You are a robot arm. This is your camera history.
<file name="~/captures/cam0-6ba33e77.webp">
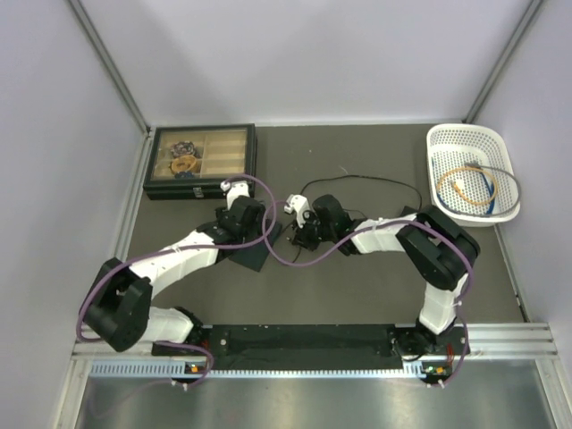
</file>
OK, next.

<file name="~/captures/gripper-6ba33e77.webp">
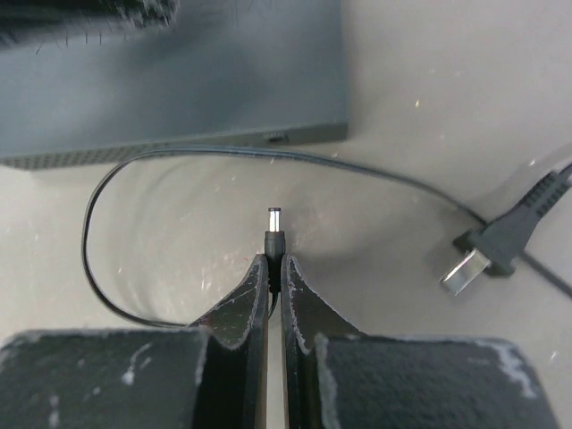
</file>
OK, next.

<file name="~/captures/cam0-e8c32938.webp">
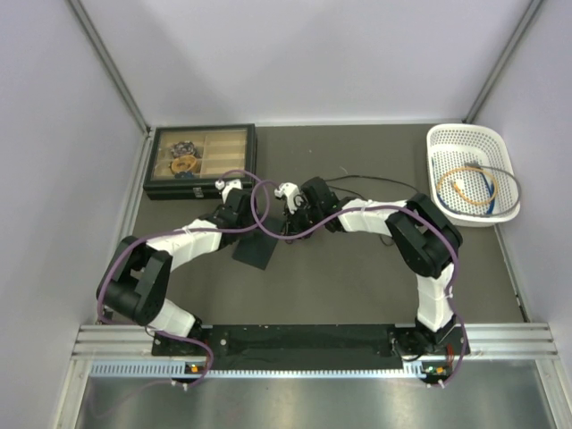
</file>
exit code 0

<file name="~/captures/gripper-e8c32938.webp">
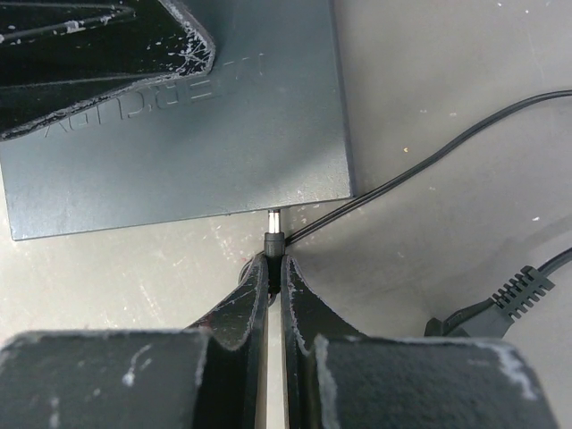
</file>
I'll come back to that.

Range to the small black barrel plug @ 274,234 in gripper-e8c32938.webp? about 140 mm
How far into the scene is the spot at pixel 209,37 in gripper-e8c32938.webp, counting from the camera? about 119 mm
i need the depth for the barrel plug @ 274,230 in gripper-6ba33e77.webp about 142 mm
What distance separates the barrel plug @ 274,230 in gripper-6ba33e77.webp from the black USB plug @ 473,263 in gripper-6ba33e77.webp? about 76 mm
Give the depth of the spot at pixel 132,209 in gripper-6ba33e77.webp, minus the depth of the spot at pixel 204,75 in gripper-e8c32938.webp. 38 mm
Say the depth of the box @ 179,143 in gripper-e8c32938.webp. about 130 mm
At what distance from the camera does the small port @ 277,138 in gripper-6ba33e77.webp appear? about 141 mm
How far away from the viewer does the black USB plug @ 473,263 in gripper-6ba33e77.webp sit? about 129 mm
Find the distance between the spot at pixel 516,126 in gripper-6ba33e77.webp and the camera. about 143 mm
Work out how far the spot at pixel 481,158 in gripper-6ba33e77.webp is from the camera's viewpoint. about 144 mm
